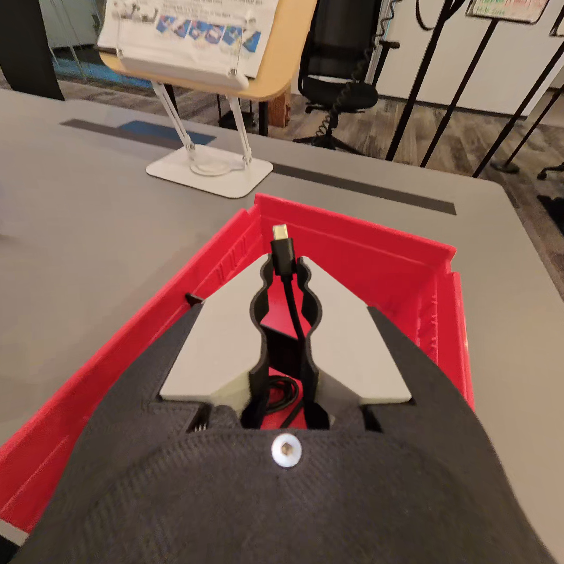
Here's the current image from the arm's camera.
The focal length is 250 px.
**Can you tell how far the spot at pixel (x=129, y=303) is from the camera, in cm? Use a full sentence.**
The range from the camera to the spot at pixel (x=129, y=303) is 29.5 cm.

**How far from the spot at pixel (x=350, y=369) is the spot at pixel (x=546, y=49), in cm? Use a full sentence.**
The Euclidean distance from the spot at pixel (x=546, y=49) to the spot at pixel (x=350, y=369) measures 497.7 cm.

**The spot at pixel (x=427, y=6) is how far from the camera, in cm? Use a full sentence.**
The spot at pixel (x=427, y=6) lies at roughly 282.1 cm from the camera.

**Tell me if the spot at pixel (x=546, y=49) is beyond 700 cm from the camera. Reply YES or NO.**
NO

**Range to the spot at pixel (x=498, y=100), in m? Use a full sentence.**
The z-distance from the camera to the spot at pixel (x=498, y=100) is 3.274 m.

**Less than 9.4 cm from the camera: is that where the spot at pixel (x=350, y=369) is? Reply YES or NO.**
YES

